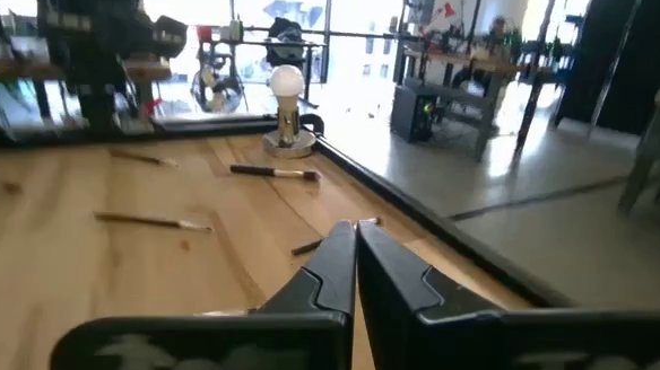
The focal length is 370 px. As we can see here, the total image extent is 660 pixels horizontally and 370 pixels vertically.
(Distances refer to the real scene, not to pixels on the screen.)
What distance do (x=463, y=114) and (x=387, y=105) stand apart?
3.526 feet

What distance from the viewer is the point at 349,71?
190.37 inches

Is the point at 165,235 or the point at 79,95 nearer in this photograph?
the point at 165,235

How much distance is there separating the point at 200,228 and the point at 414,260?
1.272ft

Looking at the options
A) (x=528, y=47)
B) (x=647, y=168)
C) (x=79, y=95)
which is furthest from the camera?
(x=528, y=47)

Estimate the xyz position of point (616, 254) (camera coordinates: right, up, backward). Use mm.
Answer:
(1618, -392, -2082)

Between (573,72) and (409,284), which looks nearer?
(409,284)

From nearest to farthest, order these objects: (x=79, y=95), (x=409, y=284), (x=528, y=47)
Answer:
1. (x=409, y=284)
2. (x=79, y=95)
3. (x=528, y=47)

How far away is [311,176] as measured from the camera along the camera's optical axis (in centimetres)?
58.0

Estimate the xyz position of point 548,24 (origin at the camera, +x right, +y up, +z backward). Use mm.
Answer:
(2252, 1659, -3742)

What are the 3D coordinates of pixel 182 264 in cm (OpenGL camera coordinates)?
(-14.6, -7.9, -36.4)

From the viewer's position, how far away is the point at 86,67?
0.585m

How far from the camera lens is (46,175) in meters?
0.521

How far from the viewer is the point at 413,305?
62 millimetres

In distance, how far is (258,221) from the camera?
0.454 meters

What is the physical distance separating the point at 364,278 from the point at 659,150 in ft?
10.006

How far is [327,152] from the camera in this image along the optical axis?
681 millimetres

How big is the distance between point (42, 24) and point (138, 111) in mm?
269

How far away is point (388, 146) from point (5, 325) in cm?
342.8

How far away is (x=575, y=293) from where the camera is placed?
1733 millimetres

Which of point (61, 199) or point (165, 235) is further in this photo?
point (61, 199)

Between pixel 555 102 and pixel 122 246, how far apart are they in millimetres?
5080

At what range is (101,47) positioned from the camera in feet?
1.572
